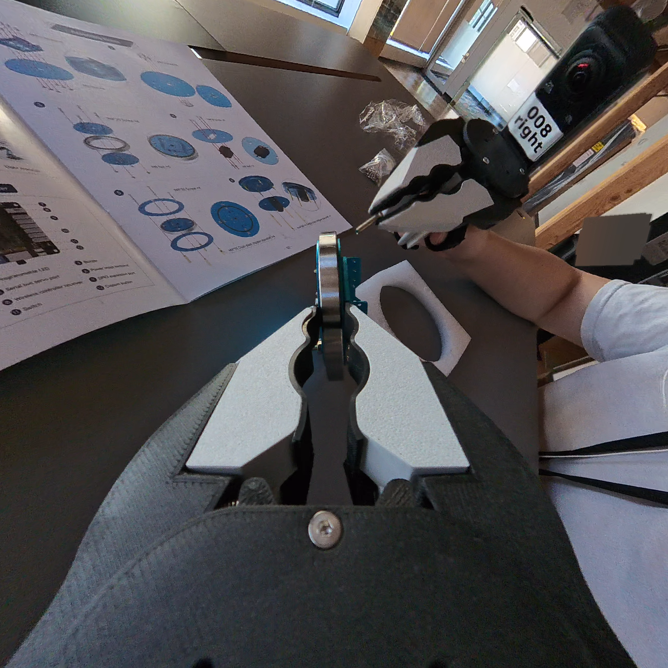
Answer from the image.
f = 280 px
depth margin point column 660, row 460 over point column 169, row 300 (meters) = 0.06
point column 337, row 611 range from camera (meters) = 0.04
closer: point column 135, row 372 or point column 335, row 70 = point column 135, row 372
further back: point column 43, row 179 or point column 591, row 177 = point column 591, row 177
